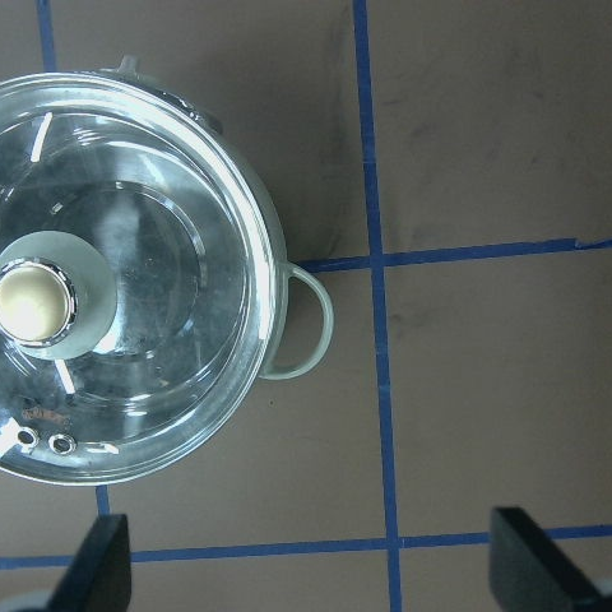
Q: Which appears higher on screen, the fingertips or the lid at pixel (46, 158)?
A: In the 2D image, the lid at pixel (46, 158) appears higher than the fingertips.
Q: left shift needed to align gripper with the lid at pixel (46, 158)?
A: yes
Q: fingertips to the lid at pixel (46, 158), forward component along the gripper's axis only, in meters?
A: It's 0.222 meters.
